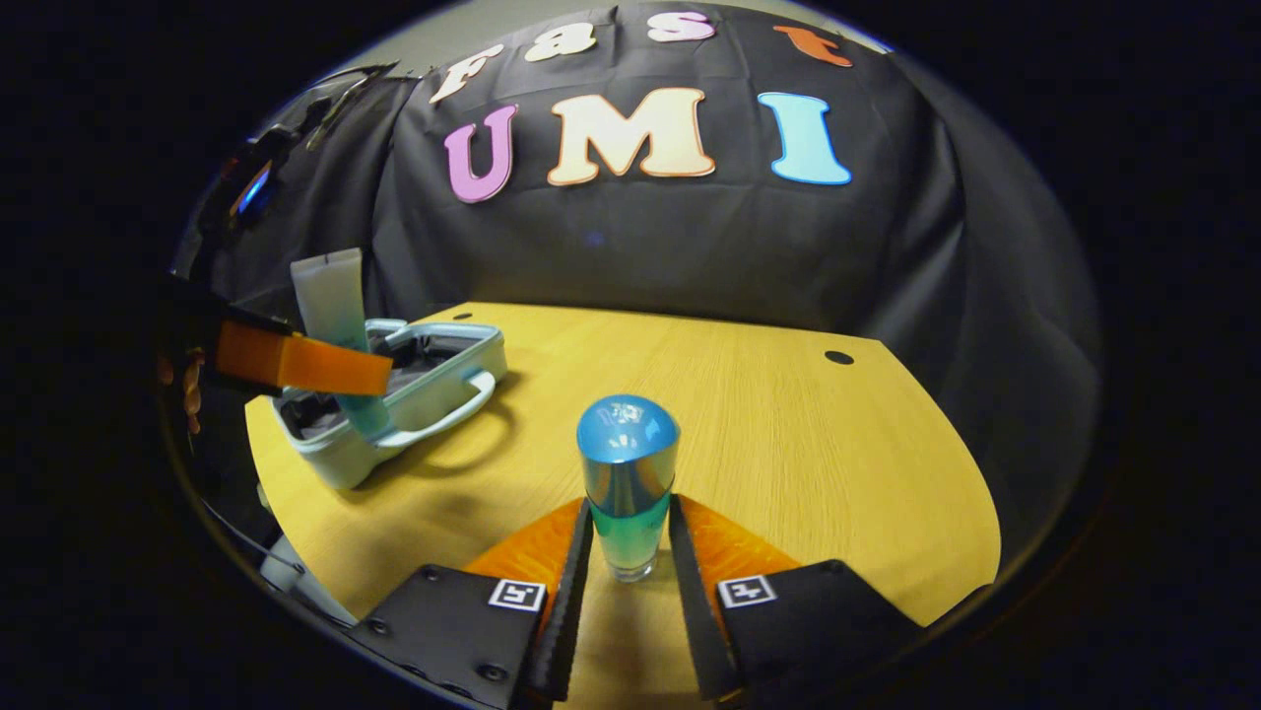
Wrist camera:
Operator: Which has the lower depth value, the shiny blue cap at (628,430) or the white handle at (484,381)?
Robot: shiny blue cap
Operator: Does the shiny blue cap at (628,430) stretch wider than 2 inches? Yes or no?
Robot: no
